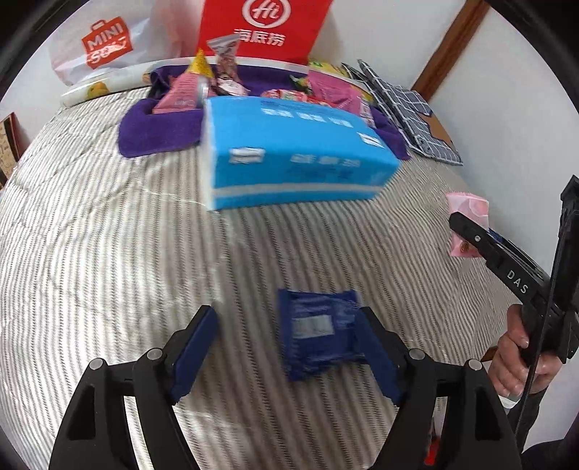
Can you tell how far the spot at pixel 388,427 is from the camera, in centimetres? 10.5 centimeters
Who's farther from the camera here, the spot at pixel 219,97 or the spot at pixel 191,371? the spot at pixel 219,97
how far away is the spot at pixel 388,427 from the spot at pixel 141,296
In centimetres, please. 18.3 centimeters
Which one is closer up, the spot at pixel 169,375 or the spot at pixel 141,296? the spot at pixel 169,375
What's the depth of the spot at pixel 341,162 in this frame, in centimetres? 14.5 centimeters
